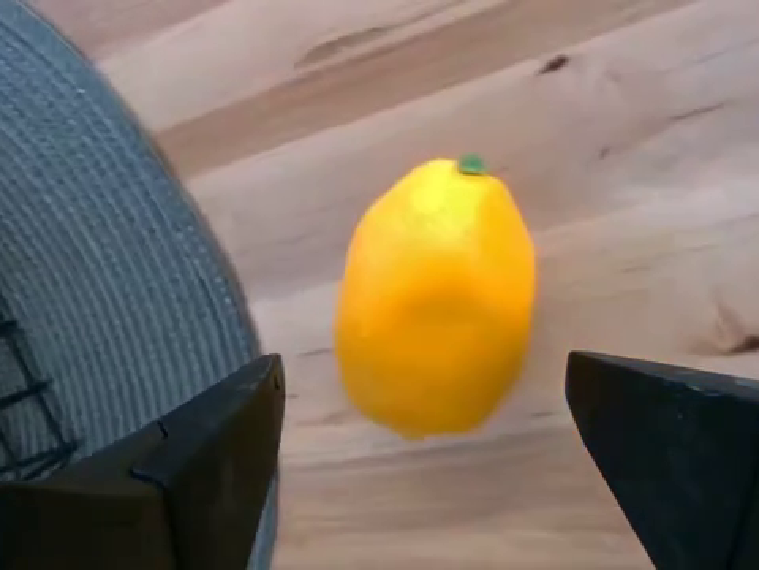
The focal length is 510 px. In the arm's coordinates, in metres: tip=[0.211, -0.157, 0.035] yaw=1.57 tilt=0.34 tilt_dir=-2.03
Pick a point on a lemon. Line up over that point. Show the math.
Lemon: pixel (437, 293)
Spot straight below the gripper: (430, 371)
Gap right in the picture ≈ 0.001 m
Gap up in the picture ≈ 0.017 m
Picture right, in the arm's axes = (cos(yaw), sin(yaw)) = (cos(1.57), sin(1.57)) = (0.001, 1.000)
Picture up, in the arm's axes = (-sin(yaw), cos(yaw)) = (-1.000, 0.001)
Move = gap right · picture right + gap up · picture up = 0.001 · (0.001, 1.000) + 0.017 · (-1.000, 0.001) = (-0.017, 0.001) m
Target = tip + move = (0.211, -0.157) + (-0.017, 0.001) = (0.194, -0.156) m
Length of the move = √((-0.017)² + 0.001²) = 0.017 m
Lined up to begin with (within 0.02 m)? 0.017 < 0.02, so yes
